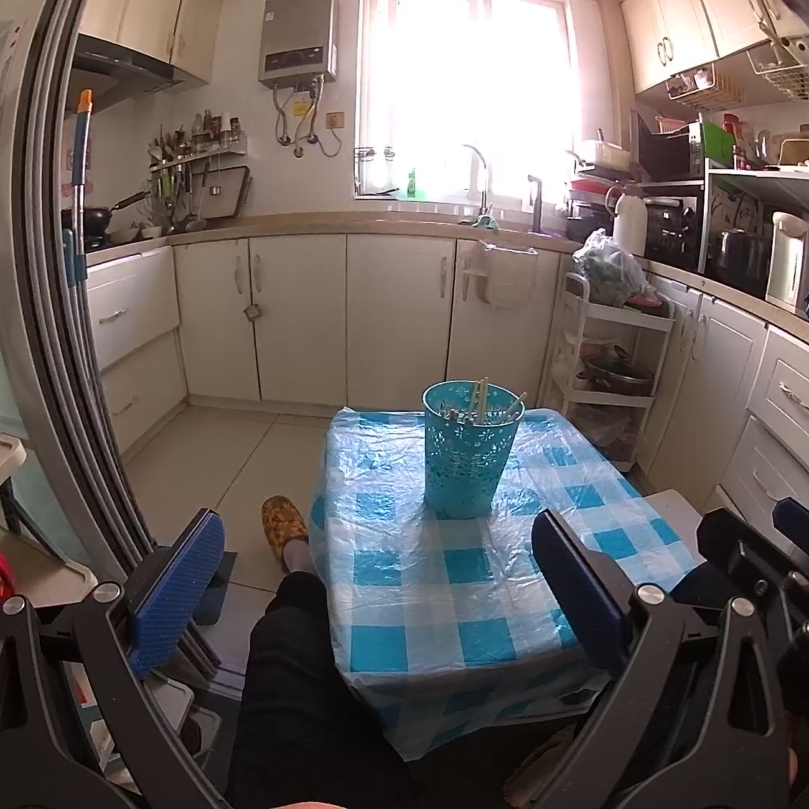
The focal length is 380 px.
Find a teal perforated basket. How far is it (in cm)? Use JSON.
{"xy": [469, 448], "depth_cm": 44.1}
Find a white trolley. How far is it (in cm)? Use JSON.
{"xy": [608, 368], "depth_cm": 108.8}
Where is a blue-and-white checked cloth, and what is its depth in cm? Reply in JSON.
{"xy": [458, 597], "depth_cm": 38.4}
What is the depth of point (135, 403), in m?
1.225
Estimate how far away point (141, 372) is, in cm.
123.7
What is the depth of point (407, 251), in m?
1.210
